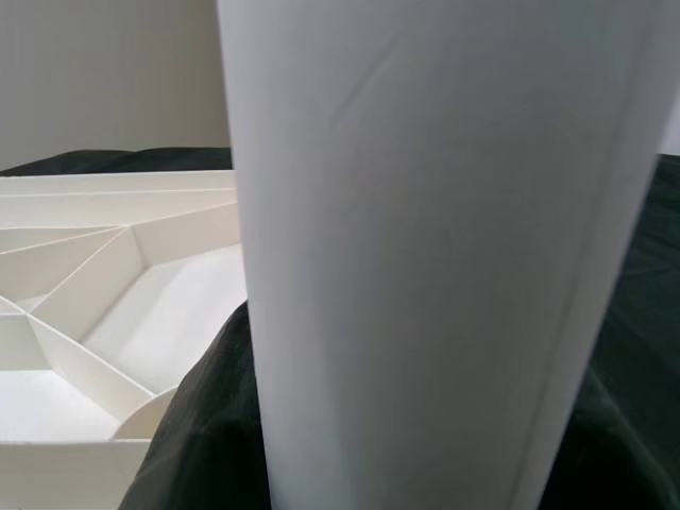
1. Estimate the distance that separates pixel (287,129) and pixel (266,443). Measure in inches.
Around 1.7 in.
2. distance from camera to pixel (269,147) in inches?
Roughly 2.1 in.
3. From pixel (271,77), how far is pixel (332,217) in inches?
They're about 0.7 in apart.
